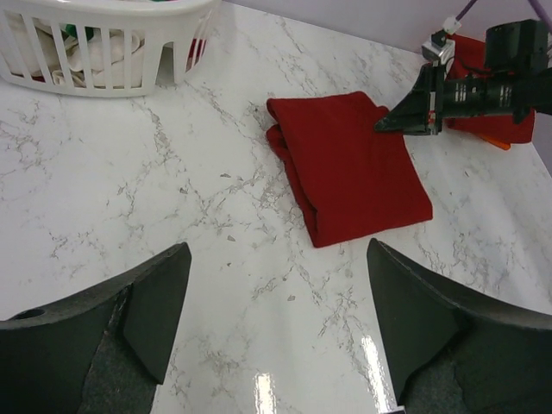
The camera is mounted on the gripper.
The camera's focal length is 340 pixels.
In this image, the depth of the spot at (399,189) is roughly 53.6 cm.
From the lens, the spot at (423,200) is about 54.1 cm away.
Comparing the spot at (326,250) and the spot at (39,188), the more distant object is the spot at (326,250).
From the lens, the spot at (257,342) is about 37.5 cm away.
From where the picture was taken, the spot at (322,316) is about 41.6 cm away.
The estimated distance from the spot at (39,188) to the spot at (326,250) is 35.1 cm.
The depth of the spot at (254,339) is 37.6 cm.
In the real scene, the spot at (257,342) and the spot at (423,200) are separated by 34.5 cm, point to point.
